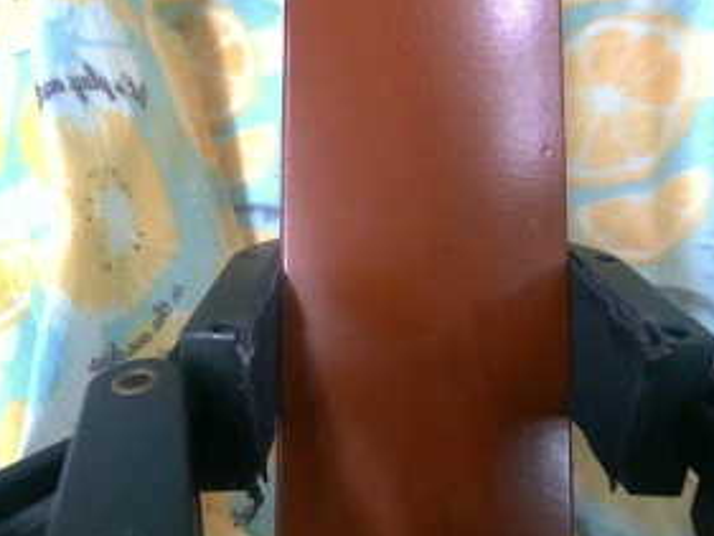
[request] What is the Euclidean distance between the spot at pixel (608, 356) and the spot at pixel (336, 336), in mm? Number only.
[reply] 39
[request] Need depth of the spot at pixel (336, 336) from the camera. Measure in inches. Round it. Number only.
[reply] 3
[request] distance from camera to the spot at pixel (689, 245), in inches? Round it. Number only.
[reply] 5
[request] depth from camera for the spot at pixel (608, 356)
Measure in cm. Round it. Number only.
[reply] 8
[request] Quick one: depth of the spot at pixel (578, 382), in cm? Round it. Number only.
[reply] 8
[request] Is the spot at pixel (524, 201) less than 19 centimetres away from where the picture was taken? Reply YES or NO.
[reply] YES
